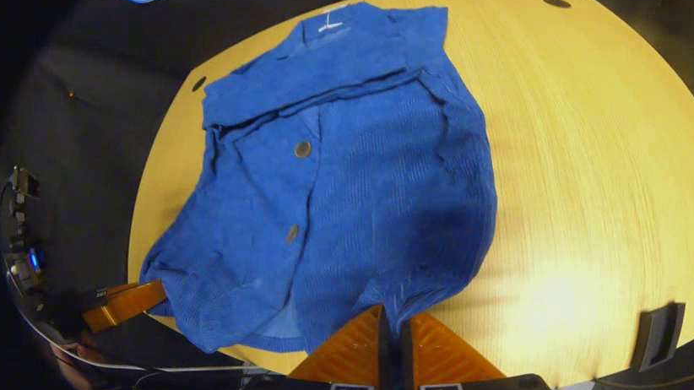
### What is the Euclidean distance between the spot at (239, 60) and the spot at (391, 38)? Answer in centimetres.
~41.7cm

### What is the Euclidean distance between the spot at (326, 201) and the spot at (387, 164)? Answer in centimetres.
~7.0cm

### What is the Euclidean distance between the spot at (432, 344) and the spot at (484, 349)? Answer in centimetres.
~11.0cm

